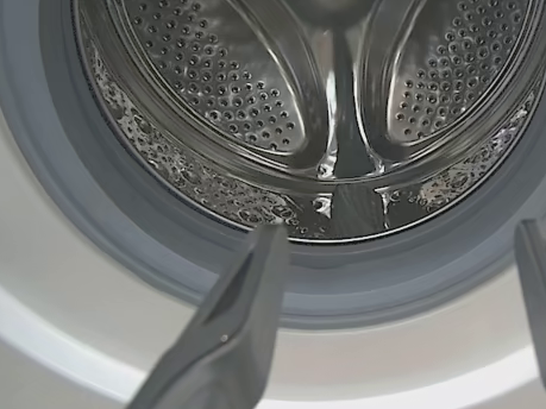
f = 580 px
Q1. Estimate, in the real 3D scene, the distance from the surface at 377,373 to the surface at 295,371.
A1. 5.7 centimetres

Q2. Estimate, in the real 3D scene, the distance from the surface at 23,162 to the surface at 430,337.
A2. 27.0 centimetres

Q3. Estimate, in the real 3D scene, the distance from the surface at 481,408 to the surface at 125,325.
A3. 25.7 centimetres

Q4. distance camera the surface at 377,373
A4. 40.8 centimetres

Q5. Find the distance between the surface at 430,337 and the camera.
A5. 39.1 centimetres

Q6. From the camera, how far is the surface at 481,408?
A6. 41.8 centimetres

